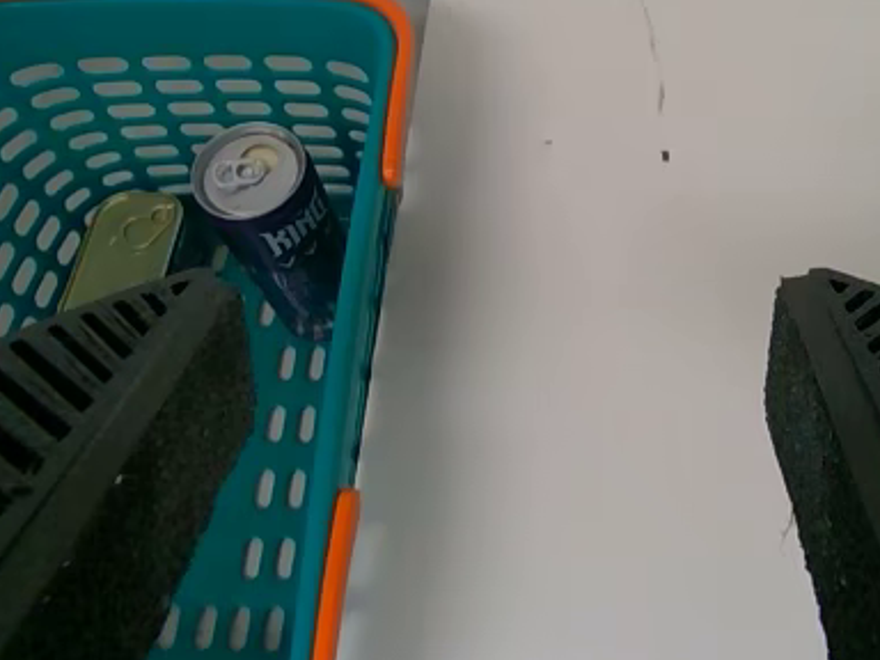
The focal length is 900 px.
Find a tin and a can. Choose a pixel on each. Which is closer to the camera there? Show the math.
Tin: pixel (124, 244), depth: about 53.1 cm
Can: pixel (276, 216), depth: about 41.9 cm
Depths: 41.9 < 53.1
Closer: can
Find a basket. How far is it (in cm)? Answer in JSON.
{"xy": [360, 342], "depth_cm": 34.2}
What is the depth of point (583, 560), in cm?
35.1
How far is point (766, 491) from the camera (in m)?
0.363
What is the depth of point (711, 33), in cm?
48.0
